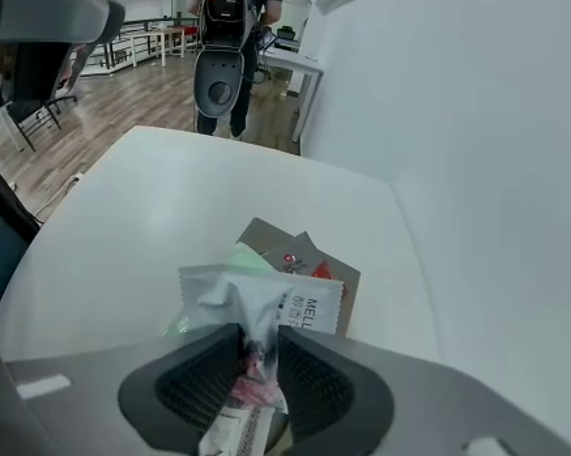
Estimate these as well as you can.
What depth does the camera see the cardboard seen at (350,295) at?
Answer: ~168 millimeters
Tell me whether the spot at (356,288) is closer to the camera than the spot at (109,103).
Answer: yes
Which is closer to the camera if you compare the spot at (293,148) and the spot at (239,208)?
Answer: the spot at (239,208)
Would you say the spot at (344,273) or the spot at (439,289) is farther from the camera?
Answer: the spot at (439,289)
So is the spot at (241,196) further from the camera than 100 millimeters, would you say?
Answer: yes
How far is the spot at (241,196) to the cardboard seen at (350,295)?
Answer: ~211 millimeters
